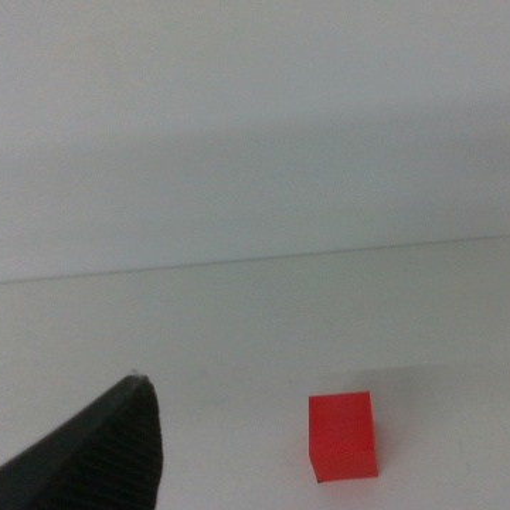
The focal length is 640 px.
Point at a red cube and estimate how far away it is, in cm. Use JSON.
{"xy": [342, 437], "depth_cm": 49.5}
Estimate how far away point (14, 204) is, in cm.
61.5
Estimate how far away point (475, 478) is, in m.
0.511
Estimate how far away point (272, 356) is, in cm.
60.5
